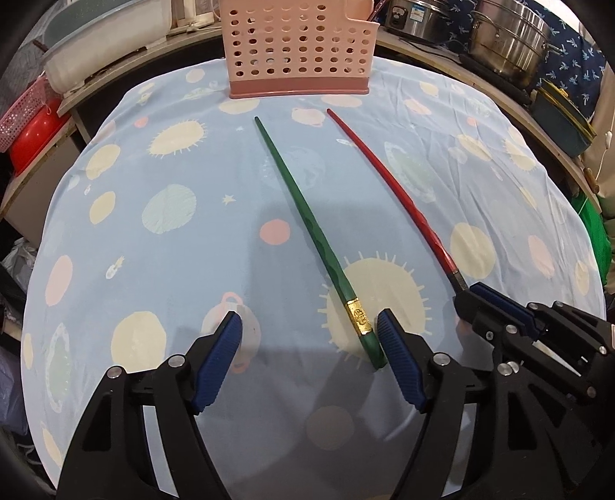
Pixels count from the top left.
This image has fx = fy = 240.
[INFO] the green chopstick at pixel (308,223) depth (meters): 0.15
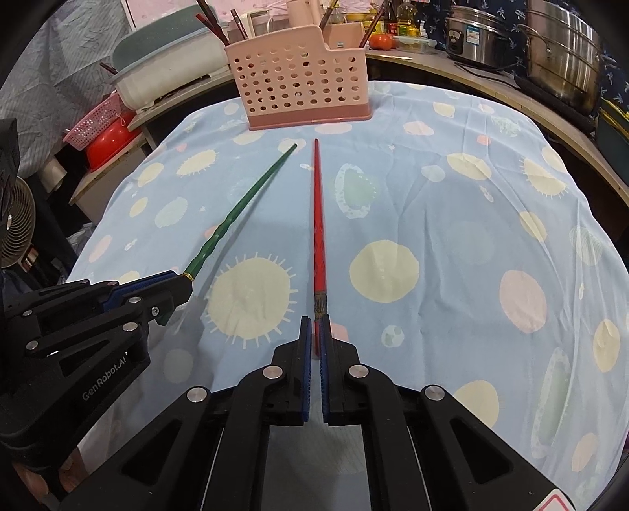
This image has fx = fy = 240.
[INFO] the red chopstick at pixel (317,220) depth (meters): 0.19
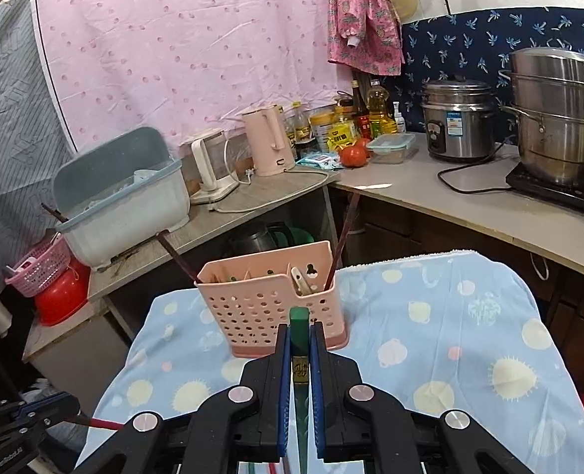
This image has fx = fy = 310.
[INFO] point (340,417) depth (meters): 0.07
